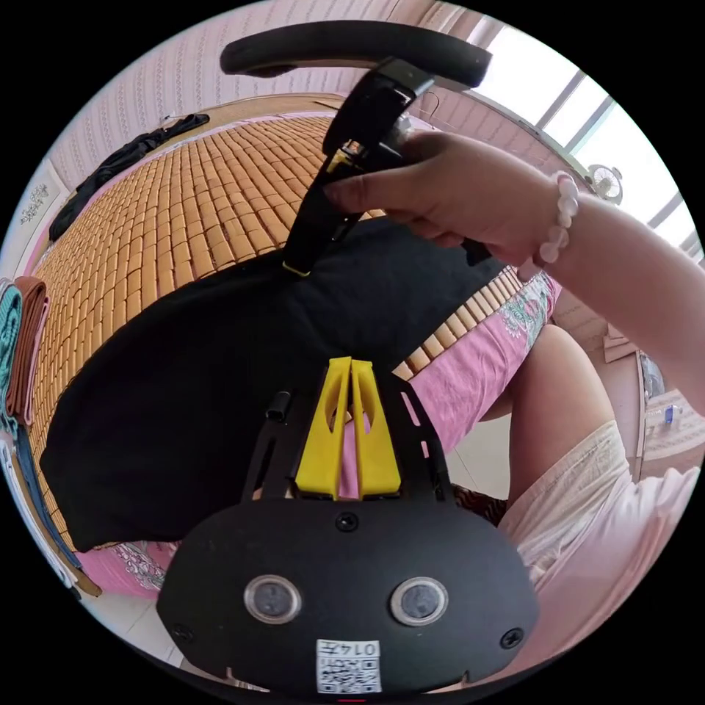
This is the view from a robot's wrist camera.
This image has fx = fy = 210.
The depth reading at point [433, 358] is 22 cm.
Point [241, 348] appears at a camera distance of 17 cm.
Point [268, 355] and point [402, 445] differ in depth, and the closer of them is point [402, 445].
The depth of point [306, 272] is 20 cm.
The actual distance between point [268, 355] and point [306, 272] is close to 9 cm.
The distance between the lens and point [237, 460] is 15 cm.
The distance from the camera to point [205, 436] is 14 cm.
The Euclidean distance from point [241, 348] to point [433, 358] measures 20 cm.
